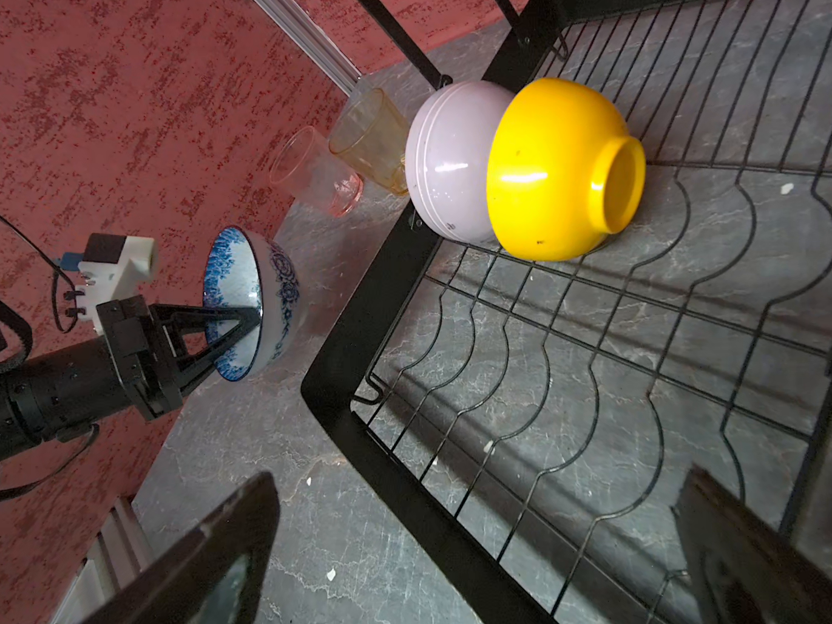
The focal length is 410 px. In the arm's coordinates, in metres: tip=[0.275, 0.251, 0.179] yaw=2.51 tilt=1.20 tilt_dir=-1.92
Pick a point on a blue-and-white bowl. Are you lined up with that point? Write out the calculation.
Blue-and-white bowl: pixel (242, 271)
Going straight down, the gripper lands at: (662, 546)
Gap right in the image ≈ -0.281 m
Gap up in the image ≈ 0.207 m
Image right, in the arm's axes = (cos(yaw), sin(yaw)) = (cos(2.51), sin(2.51)) = (-0.807, 0.590)
Image up, in the arm's axes = (-sin(yaw), cos(yaw)) = (-0.590, -0.807)
Move = gap right × image right + gap up × image up = -0.281 × (-0.807, 0.590) + 0.207 × (-0.590, -0.807) = (0.105, -0.333) m
New position = tip + move = (0.275, 0.251) + (0.105, -0.333) = (0.380, -0.082) m
Length of the move = √(0.105² + (-0.333)²) = 0.349 m
Lined up (within 0.02 m)? 0.349 ≥ 0.02, so no
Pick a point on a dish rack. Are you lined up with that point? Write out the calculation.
Dish rack: pixel (521, 394)
Going straight down, the gripper lands at: (662, 546)
Gap right in the image ≈ -0.068 m
Gap up in the image ≈ 0.086 m
Image right, in the arm's axes = (cos(yaw), sin(yaw)) = (cos(2.51), sin(2.51)) = (-0.807, 0.590)
Image up, in the arm's axes = (-sin(yaw), cos(yaw)) = (-0.590, -0.807)
Move = gap right × image right + gap up × image up = -0.068 × (-0.807, 0.590) + 0.086 × (-0.590, -0.807) = (0.004, -0.110) m
New position = tip + move = (0.275, 0.251) + (0.004, -0.110) = (0.279, 0.141) m
Length of the move = √(0.004² + (-0.110)²) = 0.110 m
Lined up (within 0.02 m)? 0.110 ≥ 0.02, so no
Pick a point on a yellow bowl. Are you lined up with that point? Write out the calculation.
Yellow bowl: pixel (565, 164)
Going straight down, the gripper lands at: (662, 546)
Gap right in the image ≈ 0.020 m (measured in the arm's xy plane; from this camera angle, the point appears left of the landing spot)
Gap up in the image ≈ 0.155 m
Image right, in the arm's axes = (cos(yaw), sin(yaw)) = (cos(2.51), sin(2.51)) = (-0.807, 0.590)
Image up, in the arm's axes = (-sin(yaw), cos(yaw)) = (-0.590, -0.807)
Move = gap right × image right + gap up × image up = 0.020 × (-0.807, 0.590) + 0.155 × (-0.590, -0.807) = (-0.108, -0.113) m
New position = tip + move = (0.275, 0.251) + (-0.108, -0.113) = (0.167, 0.138) m
Length of the move = √((-0.108)² + (-0.113)²) = 0.156 m
Lined up (within 0.02 m)? 0.156 ≥ 0.02, so no
